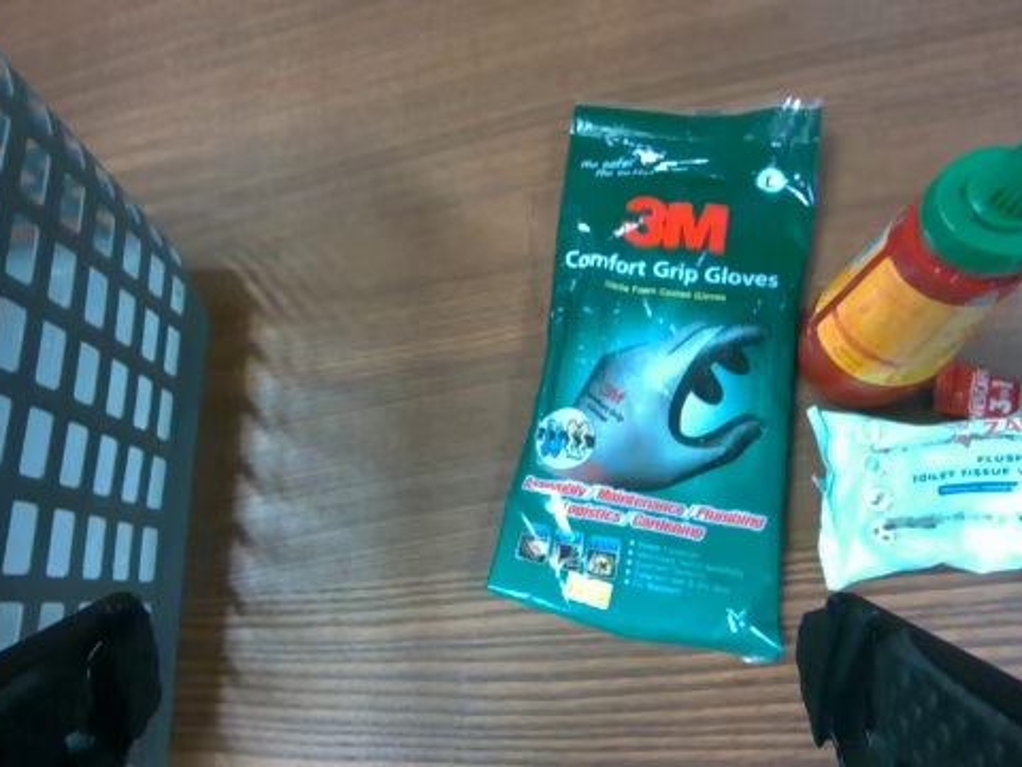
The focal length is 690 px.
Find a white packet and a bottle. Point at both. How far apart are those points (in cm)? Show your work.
White packet: pixel (982, 497), depth ~ 29.6 cm
Bottle: pixel (897, 316), depth ~ 26.3 cm
Gap in the image plane ~ 9.4 cm
Depth gap = 29.6 - 26.3 = 3.3 cm
Straight-line distance = sqrt(gap in the image plane**2 + depth gap**2) = sqrt(9.4**2 + 3.3**2) = 10.0 cm
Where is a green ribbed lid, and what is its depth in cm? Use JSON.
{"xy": [1001, 205], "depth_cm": 21.1}
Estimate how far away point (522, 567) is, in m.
0.339
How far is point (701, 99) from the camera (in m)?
0.422
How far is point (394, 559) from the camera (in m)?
0.370
